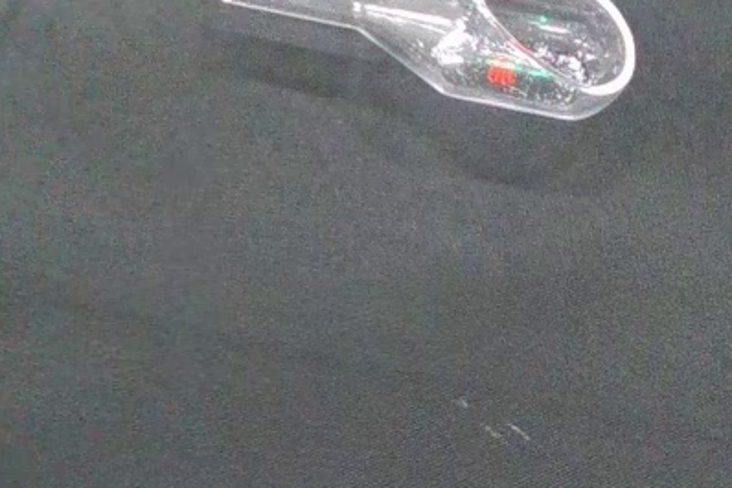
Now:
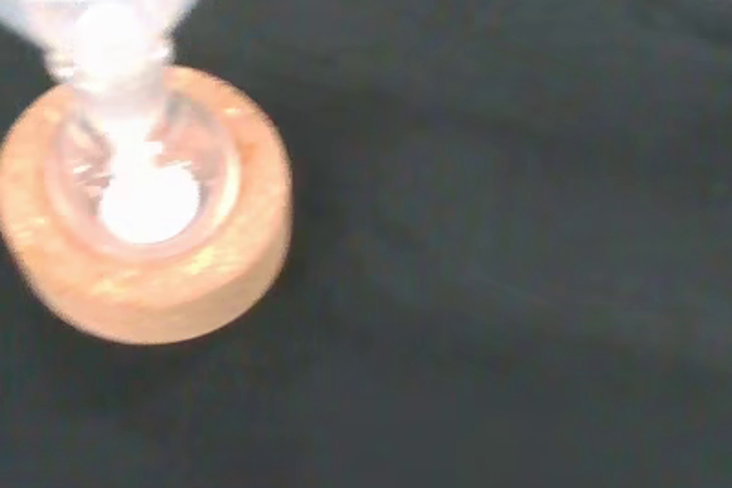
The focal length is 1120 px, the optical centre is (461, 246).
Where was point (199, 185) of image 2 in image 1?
out of view
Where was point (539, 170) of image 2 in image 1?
[193, 385]
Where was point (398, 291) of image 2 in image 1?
out of view
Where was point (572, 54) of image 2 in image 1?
[268, 201]
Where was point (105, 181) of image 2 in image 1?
out of view
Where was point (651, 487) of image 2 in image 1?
out of view
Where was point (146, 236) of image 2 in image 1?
out of view
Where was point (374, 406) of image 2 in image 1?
out of view
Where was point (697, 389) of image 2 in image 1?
out of view
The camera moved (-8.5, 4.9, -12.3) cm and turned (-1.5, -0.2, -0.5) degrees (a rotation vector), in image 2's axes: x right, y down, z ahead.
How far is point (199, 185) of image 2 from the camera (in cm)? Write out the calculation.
Match in image 1: out of view, so can't triangulate
Depth ~ 31.9 cm
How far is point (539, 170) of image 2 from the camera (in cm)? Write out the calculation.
Match in image 1: (193, 385)
Lens distortion: small
Without the rotation = (193, 385) rotated by (1.5, 0.2, 0.5) degrees = (197, 353)
Shift in x = 197 - 539 = -342 px
Pixels from centre = 197 - 461 = -264 px
Depth = (focal length * move right - pixels from centre * move ahead) / shift = (1120 * (-8.5) - (-264) * (-12.3)) / (-342) = (-9520 - 3247.2) / (-342) = -12767.2 / (-342) = 37.3 cm
